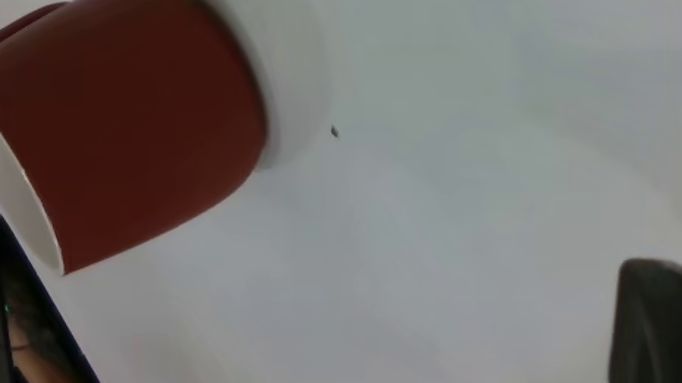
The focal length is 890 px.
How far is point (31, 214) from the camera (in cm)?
34.4
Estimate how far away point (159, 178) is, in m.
0.308
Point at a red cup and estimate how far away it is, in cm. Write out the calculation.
Position in the image: (109, 112)
Opposite edges: (56, 5), (168, 228)
Apparent span = sqrt((168 - 56)^2 + (228 - 5)^2) = 250 px
Real span: about 9.1 cm
Distance = focal length * real span / apparent span = 890 * 9.1 / 250 = 32.4 cm
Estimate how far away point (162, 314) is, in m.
0.597
